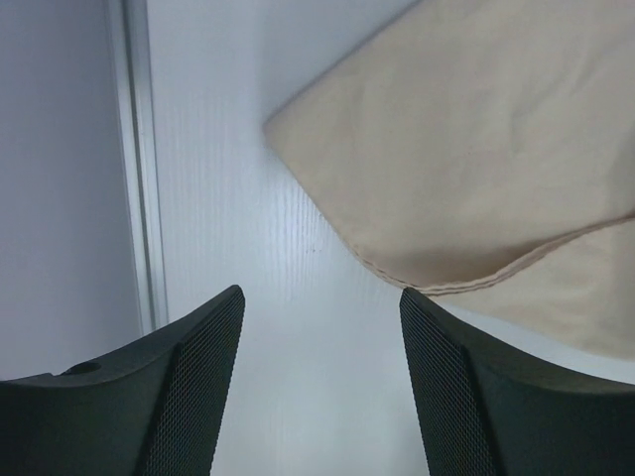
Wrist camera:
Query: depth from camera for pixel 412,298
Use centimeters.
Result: About 12.6 centimeters
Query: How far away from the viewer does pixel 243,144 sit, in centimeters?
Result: About 26.8 centimeters
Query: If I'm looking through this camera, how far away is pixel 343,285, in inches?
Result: About 12.2 inches
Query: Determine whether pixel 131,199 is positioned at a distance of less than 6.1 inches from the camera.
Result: Nope
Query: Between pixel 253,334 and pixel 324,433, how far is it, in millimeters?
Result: About 134 millimeters
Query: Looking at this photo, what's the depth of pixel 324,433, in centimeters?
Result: About 37.8 centimeters
